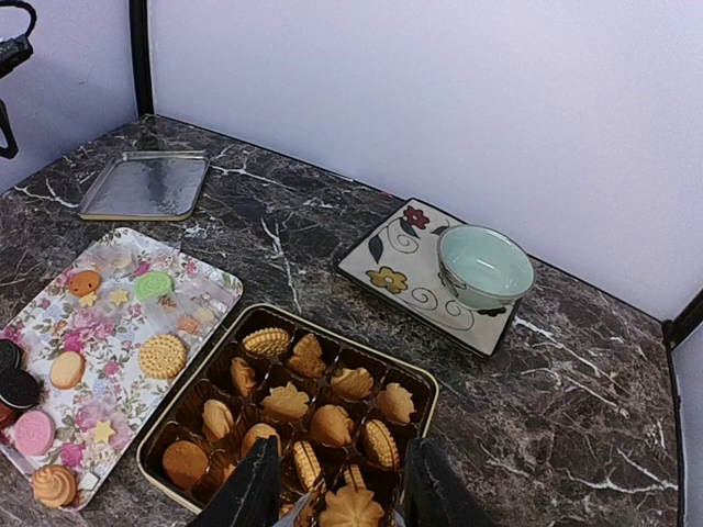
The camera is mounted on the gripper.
A string stretched from pixel (256, 310) to pixel (87, 135) would measure 65.2 centimetres.
From the look of it, pixel (550, 86) is 40.9 centimetres from the camera.
Looking through the camera, pixel (241, 224) is about 49.2 centimetres away.
Between pixel (256, 310) and pixel (421, 459), the more distant from the lens is pixel (256, 310).
Pixel (54, 179) appears at a camera distance of 51.5 centimetres.
The camera is separated from pixel (524, 456) by 30.4 centimetres.
From where the picture was taken, pixel (87, 135) is about 64.9 centimetres away.
The estimated distance from pixel (54, 179) to pixel (421, 459) is 70.6 centimetres.
